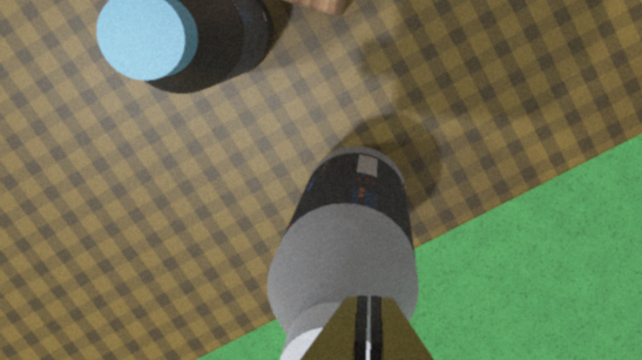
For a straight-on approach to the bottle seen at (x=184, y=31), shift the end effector 6.3 cm to the left and 5.9 cm up.
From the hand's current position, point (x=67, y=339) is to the left.
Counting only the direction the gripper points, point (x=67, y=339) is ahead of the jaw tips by 17.5 cm.
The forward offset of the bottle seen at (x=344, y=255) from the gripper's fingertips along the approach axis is 5.3 cm.
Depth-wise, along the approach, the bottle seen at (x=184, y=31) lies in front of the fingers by 7.5 cm.
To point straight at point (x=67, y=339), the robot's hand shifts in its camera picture down.
